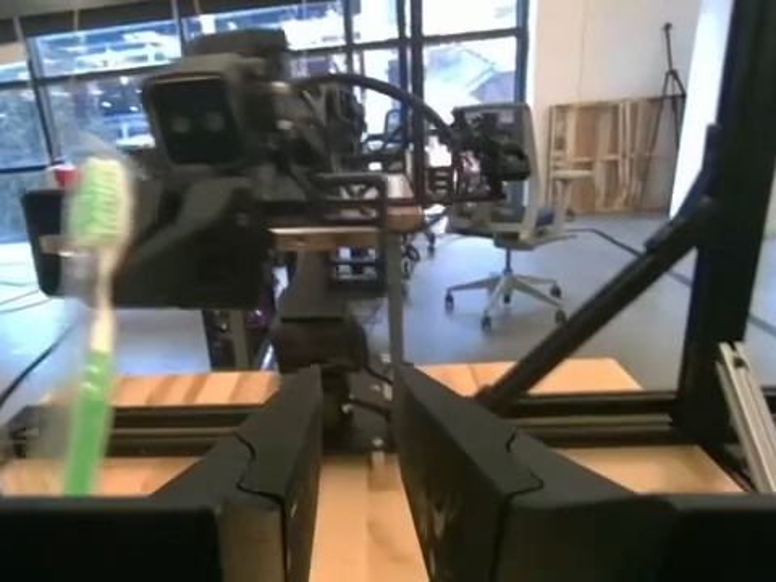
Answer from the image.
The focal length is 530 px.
Question: How much further along its pointing direction must the tool tip go to reach the level of the green-and-white toothbrush? Don't use digits.
Answer: Seven centimetres

Question: Is the green-and-white toothbrush found on the right side of the jaws from the camera's view?
Answer: No

